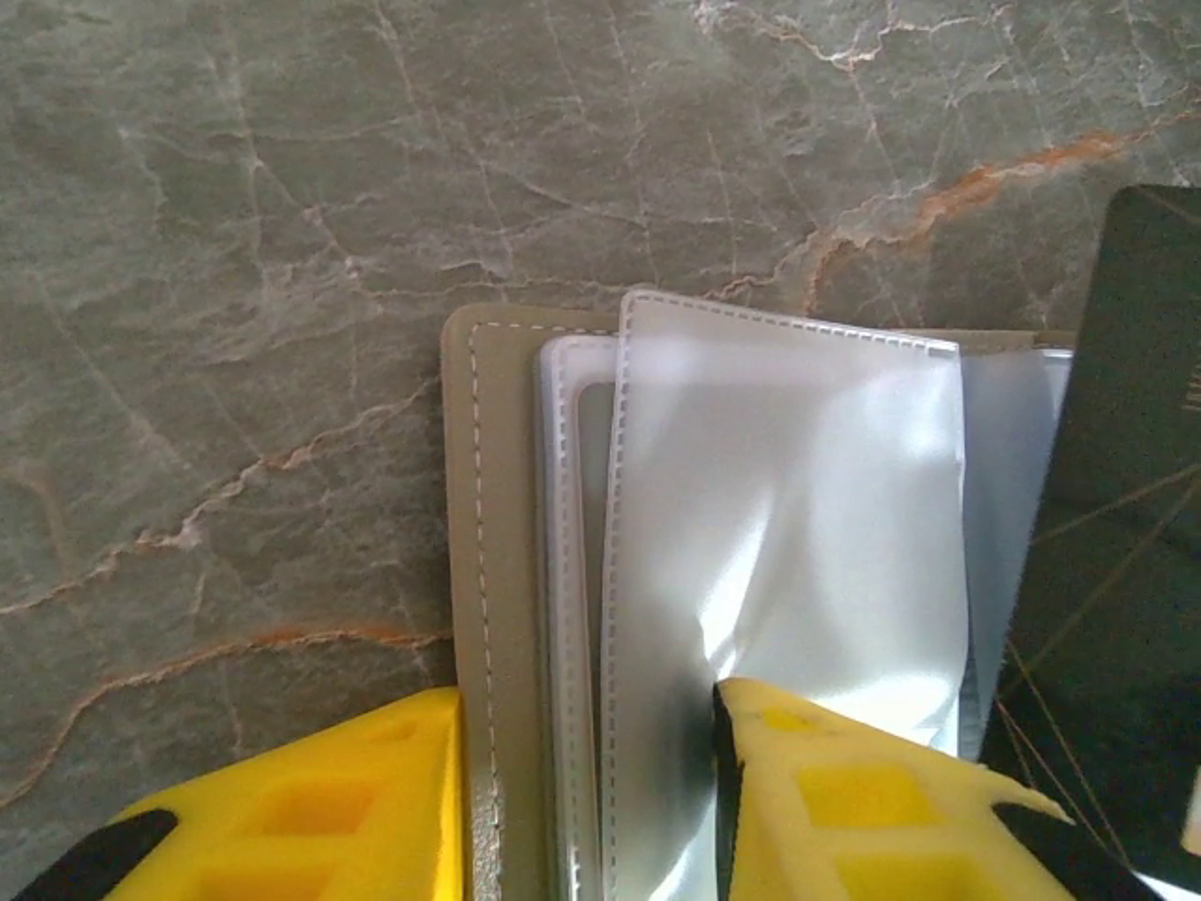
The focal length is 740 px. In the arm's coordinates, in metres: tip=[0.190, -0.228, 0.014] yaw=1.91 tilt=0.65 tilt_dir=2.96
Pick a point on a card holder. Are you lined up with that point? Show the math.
Card holder: pixel (498, 562)
Going straight down, the gripper lands at: (600, 725)
Gap right in the picture ≈ -0.013 m
Gap up in the picture ≈ 0.020 m
Picture right, in the arm's axes = (cos(yaw), sin(yaw)) = (cos(1.91), sin(1.91)) = (-0.333, 0.943)
Picture up, in the arm's axes = (-sin(yaw), cos(yaw)) = (-0.943, -0.333)
Move = gap right × picture right + gap up × picture up = -0.013 × (-0.333, 0.943) + 0.020 × (-0.943, -0.333) = (-0.015, -0.019) m
Target = tip + move = (0.190, -0.228) + (-0.015, -0.019) = (0.175, -0.247) m
Distance to move = √((-0.015)² + (-0.019)²) = 0.024 m
Lined up (within 0.02 m)? 0.024 ≥ 0.02, so no
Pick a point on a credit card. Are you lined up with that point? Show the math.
Credit card: pixel (1108, 526)
Going straight down, the gripper lands at: (600, 725)
Gap right in the picture ≈ 0.059 m
Gap up in the picture ≈ 0.024 m
Picture right, in the arm's axes = (cos(yaw), sin(yaw)) = (cos(1.91), sin(1.91)) = (-0.333, 0.943)
Picture up, in the arm's axes = (-sin(yaw), cos(yaw)) = (-0.943, -0.333)
Move = gap right × picture right + gap up × picture up = 0.059 × (-0.333, 0.943) + 0.024 × (-0.943, -0.333) = (-0.042, 0.048) m
Target = tip + move = (0.190, -0.228) + (-0.042, 0.048) = (0.148, -0.180) m
Distance to move = √((-0.042)² + 0.048²) = 0.064 m
Lined up (within 0.02 m)? 0.064 ≥ 0.02, so no
